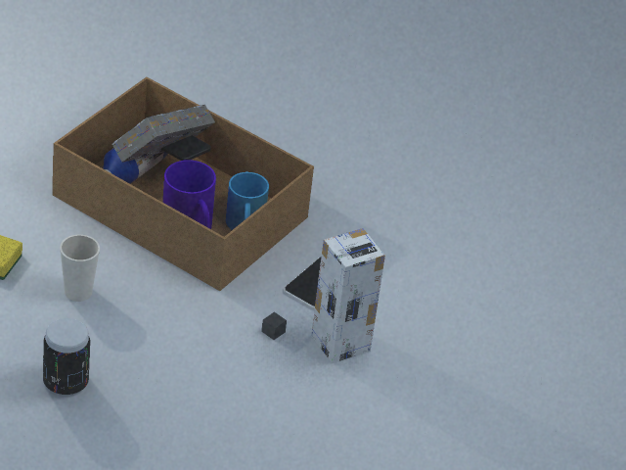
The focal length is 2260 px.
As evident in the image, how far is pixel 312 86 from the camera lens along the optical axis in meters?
4.365

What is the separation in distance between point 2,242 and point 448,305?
2.558ft

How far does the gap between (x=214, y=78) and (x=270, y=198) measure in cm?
36.3

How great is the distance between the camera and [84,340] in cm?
362.8

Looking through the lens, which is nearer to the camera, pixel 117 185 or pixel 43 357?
pixel 43 357

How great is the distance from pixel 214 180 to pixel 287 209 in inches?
5.48

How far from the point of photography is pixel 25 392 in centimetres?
368.3

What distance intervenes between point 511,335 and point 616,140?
61.0 centimetres

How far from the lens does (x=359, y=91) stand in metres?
4.367

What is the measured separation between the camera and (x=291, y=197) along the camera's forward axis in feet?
13.049

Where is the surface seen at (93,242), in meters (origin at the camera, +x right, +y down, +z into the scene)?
(-0.371, 0.012, 3.825)

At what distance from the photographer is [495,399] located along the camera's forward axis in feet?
12.380

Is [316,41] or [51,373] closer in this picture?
[51,373]

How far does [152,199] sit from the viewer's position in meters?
3.890

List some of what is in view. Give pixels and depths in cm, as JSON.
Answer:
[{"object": "box", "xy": [347, 295], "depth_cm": 370.3}]

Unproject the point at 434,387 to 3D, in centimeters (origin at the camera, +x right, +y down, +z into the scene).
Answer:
(20.4, 25.4, 378.1)

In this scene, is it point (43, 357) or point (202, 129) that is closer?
point (43, 357)

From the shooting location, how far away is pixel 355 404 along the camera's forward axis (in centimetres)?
373.2
